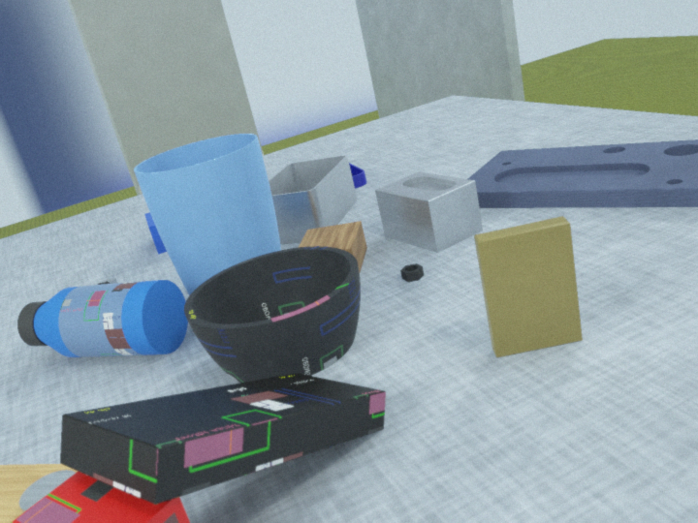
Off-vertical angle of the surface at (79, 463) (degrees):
26
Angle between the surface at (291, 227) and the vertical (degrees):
0
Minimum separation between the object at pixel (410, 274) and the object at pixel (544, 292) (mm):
104
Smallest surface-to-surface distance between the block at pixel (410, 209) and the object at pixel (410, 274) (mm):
31
